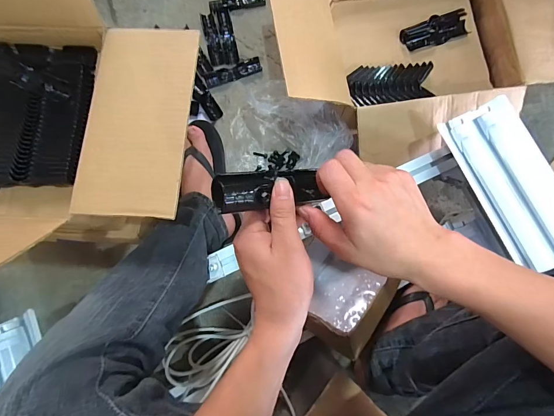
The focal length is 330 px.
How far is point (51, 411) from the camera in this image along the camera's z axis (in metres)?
0.276

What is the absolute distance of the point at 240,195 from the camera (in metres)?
0.287

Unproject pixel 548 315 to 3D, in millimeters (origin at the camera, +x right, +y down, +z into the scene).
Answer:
(200, 78, 248)

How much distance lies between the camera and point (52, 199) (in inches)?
19.62

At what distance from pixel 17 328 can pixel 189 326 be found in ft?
0.906

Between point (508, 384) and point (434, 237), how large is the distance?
175 mm

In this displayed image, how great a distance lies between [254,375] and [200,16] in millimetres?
759

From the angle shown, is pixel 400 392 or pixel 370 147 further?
pixel 370 147

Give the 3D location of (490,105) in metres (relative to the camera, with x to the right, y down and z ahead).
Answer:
(0.332, -0.161, 0.499)

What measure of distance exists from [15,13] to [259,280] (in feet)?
1.727

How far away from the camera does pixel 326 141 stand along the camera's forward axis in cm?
66.6

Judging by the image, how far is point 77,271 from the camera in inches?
27.20

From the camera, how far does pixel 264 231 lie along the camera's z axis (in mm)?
305

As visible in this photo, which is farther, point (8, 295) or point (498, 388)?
point (8, 295)

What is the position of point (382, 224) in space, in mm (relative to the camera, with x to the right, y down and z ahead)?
(87, 12, 274)

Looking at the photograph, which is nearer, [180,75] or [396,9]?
[180,75]

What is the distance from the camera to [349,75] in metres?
0.612

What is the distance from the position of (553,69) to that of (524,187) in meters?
0.280

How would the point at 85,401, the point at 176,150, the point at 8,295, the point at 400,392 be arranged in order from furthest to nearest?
the point at 8,295 > the point at 400,392 > the point at 176,150 > the point at 85,401

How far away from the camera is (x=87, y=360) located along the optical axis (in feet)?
1.040

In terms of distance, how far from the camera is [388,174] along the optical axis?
29.2 cm

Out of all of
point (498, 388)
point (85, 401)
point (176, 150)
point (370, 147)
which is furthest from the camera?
point (370, 147)

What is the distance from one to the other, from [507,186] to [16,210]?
73.8 centimetres
